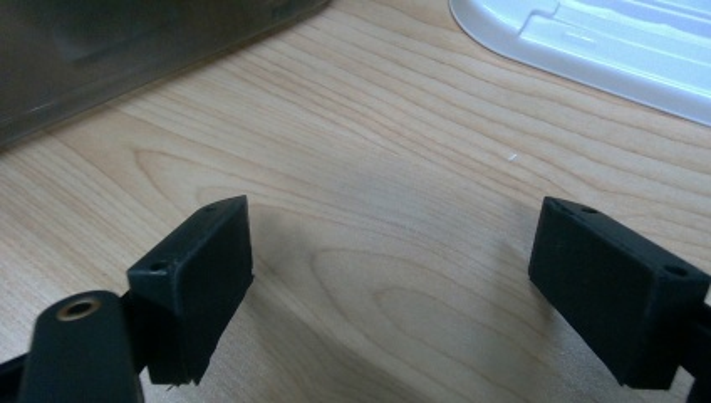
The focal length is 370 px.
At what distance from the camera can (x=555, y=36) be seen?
0.437 feet

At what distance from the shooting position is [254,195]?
11.7 cm

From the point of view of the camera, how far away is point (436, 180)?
0.117 meters

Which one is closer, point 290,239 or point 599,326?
point 599,326

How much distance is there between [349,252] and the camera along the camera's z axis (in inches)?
4.19

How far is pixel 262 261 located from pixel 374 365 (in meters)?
0.043

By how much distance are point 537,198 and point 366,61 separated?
0.082m

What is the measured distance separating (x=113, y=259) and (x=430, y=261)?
94 mm

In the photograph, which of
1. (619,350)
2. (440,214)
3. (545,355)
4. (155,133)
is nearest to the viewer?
(619,350)

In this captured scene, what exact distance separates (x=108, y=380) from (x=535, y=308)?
3.72 inches

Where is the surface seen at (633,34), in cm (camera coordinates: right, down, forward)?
(10.2, -6.1, 13.3)

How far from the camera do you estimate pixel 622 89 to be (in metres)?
0.129

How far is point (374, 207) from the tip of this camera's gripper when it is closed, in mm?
5

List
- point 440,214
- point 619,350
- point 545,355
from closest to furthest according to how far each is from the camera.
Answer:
point 619,350, point 545,355, point 440,214

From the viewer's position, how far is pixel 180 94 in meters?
0.140

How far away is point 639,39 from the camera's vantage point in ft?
0.431

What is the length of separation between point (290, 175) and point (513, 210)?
71mm

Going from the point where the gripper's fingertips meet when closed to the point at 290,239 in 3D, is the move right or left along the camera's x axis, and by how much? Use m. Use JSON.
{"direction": "left", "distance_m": 0.028}

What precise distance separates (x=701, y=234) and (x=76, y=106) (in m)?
0.216

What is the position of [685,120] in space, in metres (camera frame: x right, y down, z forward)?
(0.113, -0.028, 0.124)

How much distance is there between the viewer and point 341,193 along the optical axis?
0.380 feet

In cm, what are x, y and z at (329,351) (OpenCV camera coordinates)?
(-0.7, 3.9, 9.4)

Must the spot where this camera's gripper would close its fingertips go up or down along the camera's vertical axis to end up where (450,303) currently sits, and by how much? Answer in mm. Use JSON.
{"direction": "down", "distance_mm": 21}

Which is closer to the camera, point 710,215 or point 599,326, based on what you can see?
point 599,326

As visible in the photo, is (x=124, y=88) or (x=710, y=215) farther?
(x=124, y=88)

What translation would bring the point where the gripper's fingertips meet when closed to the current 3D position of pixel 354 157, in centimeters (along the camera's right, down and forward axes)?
(-0.9, -2.1, 1.0)

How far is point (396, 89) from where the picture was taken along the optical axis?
0.137 metres
